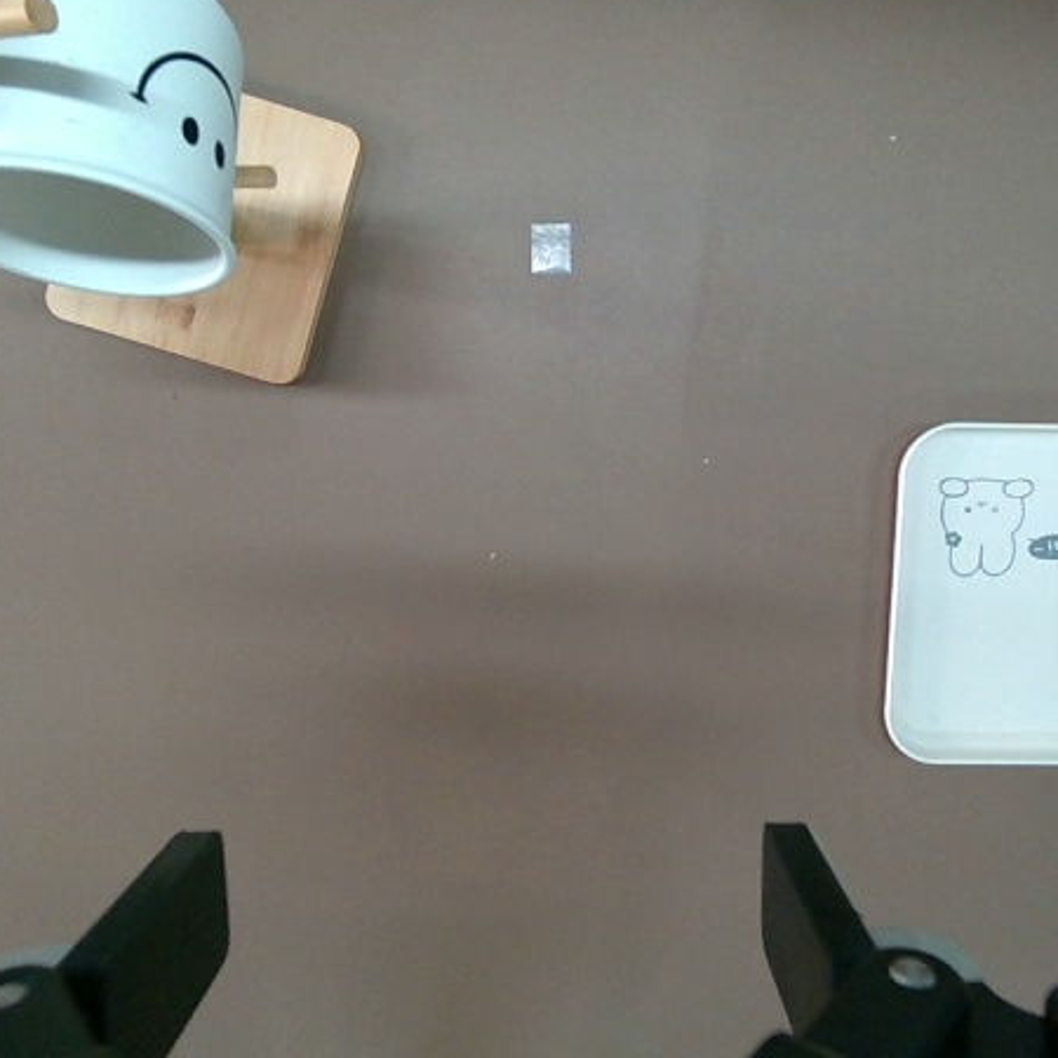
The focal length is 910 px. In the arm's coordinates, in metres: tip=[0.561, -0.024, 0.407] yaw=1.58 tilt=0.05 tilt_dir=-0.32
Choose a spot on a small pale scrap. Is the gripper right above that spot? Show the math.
Small pale scrap: pixel (551, 248)
Spot straight below the gripper: (553, 512)
Offset right in the image ≈ 0.001 m
Offset up in the image ≈ 0.162 m
Image right, in the arm's axes = (cos(yaw), sin(yaw)) = (cos(1.58), sin(1.58)) = (-0.009, 1.000)
Image up, in the arm's axes = (-sin(yaw), cos(yaw)) = (-1.000, -0.009)
Move = offset right × image right + offset up × image up = 0.001 × (-0.009, 1.000) + 0.162 × (-1.000, -0.009) = (-0.162, 0.000) m
New position = tip + move = (0.561, -0.024) + (-0.162, 0.000) = (0.399, -0.024) m
Length of the move = √((-0.162)² + 0.000²) = 0.162 m
Lined up (within 0.02 m)? 0.162 ≥ 0.02, so no
